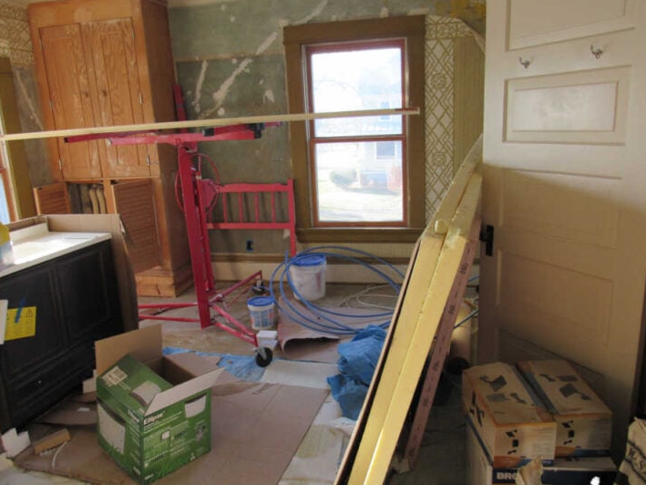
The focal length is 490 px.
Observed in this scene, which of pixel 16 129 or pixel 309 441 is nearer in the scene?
pixel 309 441

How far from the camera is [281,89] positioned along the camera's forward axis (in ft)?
13.9

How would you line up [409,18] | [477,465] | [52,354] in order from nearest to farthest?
1. [477,465]
2. [52,354]
3. [409,18]

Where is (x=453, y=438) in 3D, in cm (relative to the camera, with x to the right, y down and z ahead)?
(58, 88, 223)

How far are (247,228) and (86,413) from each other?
2276mm

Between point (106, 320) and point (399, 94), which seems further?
point (399, 94)

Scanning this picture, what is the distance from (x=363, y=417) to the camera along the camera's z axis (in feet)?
4.67

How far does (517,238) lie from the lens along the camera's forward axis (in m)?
2.03

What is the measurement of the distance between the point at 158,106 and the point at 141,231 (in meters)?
1.06

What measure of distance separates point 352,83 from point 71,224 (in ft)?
7.95

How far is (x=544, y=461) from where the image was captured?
4.96ft

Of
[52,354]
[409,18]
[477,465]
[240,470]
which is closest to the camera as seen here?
[477,465]

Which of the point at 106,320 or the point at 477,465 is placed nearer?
the point at 477,465

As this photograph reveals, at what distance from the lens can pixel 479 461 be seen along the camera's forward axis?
5.42 feet

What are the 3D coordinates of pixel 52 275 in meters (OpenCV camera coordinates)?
(-1.41, 0.17, 2.57)

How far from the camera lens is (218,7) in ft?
13.8

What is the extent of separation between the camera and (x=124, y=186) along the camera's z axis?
155 inches

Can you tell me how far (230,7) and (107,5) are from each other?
987 mm

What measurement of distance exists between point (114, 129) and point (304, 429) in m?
1.94

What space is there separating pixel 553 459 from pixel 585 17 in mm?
1416

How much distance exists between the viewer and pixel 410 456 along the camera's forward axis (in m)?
2.06

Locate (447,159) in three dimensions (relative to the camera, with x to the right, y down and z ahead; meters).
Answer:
(1.03, -0.68, 4.08)

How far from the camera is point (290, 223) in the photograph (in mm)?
4344
